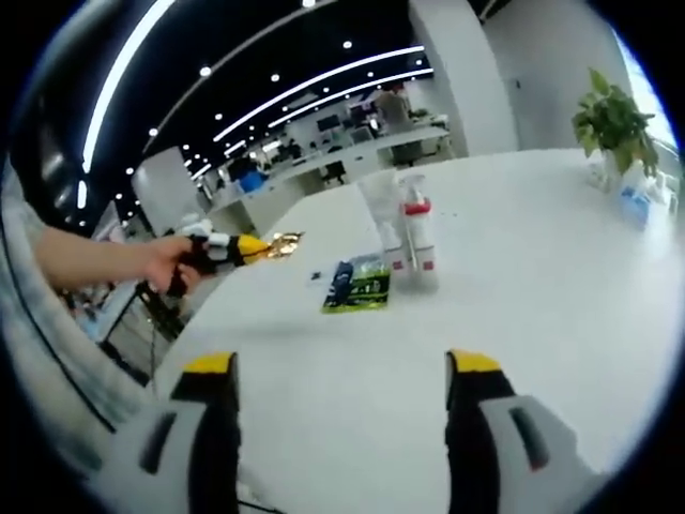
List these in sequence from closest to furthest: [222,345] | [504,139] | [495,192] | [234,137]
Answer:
1. [222,345]
2. [495,192]
3. [504,139]
4. [234,137]

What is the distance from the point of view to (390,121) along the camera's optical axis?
3.368m

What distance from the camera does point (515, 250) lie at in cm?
31.2

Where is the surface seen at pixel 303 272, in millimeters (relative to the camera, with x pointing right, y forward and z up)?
(-92, 516, -40)

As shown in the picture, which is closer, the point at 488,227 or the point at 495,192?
the point at 488,227

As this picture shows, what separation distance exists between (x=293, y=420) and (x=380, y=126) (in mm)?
4762

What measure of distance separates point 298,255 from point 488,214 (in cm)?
49.6

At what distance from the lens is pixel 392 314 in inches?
12.58

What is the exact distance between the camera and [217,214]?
10.677 ft

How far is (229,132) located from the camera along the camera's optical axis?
457.1 cm

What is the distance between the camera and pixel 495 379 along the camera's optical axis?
0.066m

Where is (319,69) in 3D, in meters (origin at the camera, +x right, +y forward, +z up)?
(-0.490, 3.485, 3.903)

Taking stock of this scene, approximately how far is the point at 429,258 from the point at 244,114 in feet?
18.495

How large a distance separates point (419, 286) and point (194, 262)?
36.5 centimetres

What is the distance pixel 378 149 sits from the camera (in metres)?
2.134

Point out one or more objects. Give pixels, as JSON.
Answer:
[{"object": "taller clear container", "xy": [380, 201]}, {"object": "potted plant", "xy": [609, 120]}]

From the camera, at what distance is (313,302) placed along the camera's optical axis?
41.1cm

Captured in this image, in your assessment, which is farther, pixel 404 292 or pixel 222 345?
pixel 222 345
